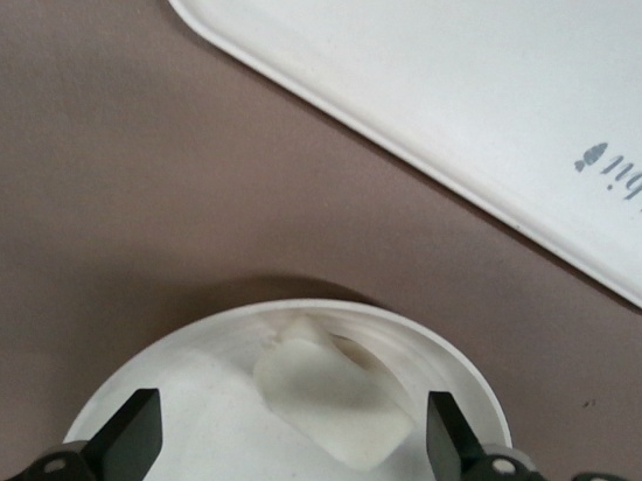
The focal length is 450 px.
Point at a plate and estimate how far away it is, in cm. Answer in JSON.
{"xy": [225, 475], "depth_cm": 20.4}
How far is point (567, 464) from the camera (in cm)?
23.8
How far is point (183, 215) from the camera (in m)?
0.18
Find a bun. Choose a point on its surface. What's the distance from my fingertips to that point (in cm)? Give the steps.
Where the fingertips would meet: at (293, 417), depth ≈ 16.4 cm
Bun: at (330, 399), depth ≈ 17.5 cm
Forward = object depth - fingertip depth = 17.5 - 16.4 = 1.1 cm
Right of the fingertips ≈ 1.4 cm
Down from the fingertips ≈ -0.3 cm
Total distance = sqrt(forward^2 + right^2 + down^2) = sqrt(1.1^2 + 1.4^2 + (-0.3)^2) = 1.8 cm
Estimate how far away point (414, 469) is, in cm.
21.6
